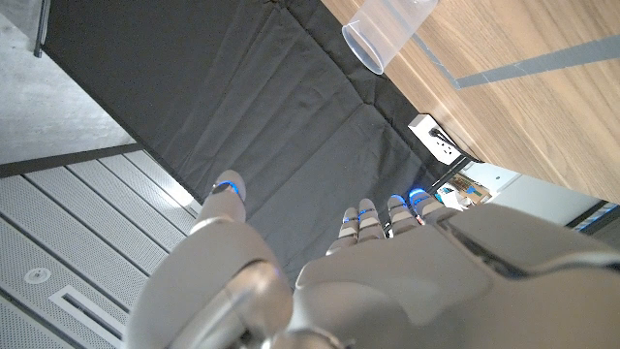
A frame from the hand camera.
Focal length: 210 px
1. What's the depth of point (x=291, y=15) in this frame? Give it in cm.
About 67cm.
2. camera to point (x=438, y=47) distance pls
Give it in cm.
About 33cm.
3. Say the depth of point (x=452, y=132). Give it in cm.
About 54cm.
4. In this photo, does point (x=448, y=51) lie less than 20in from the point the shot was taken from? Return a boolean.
True
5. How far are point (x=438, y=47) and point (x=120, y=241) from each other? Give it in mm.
About 1704mm.
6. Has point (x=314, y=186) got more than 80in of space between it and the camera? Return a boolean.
False
